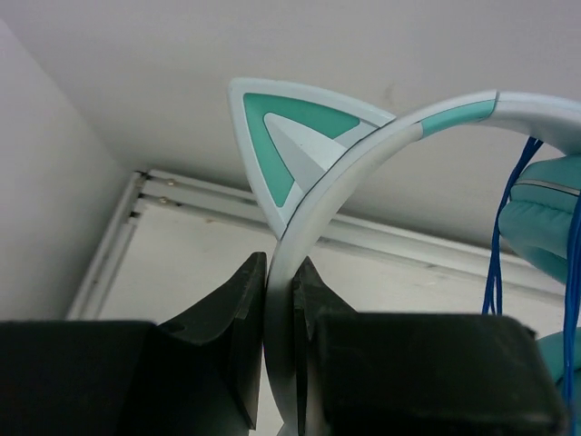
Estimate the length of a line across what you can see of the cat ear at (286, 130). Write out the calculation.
Real size ≈ 4.2 cm
Endpoints: (234, 80), (328, 169)
Size in the image = √((328 - 234)² + (169 - 80)²) = 129 px
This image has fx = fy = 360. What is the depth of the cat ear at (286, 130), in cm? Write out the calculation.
Distance from the camera = focal length × real size / size in the image = 360 × 4.2 / 129 = 11.7 cm
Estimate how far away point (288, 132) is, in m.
0.117
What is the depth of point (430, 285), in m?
0.466
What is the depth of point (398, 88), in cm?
30.9
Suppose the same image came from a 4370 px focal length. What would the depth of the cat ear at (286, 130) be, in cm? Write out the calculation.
Distance from the camera = focal length × real size / size in the image = 4370 × 4.2 / 129 = 142.3 cm
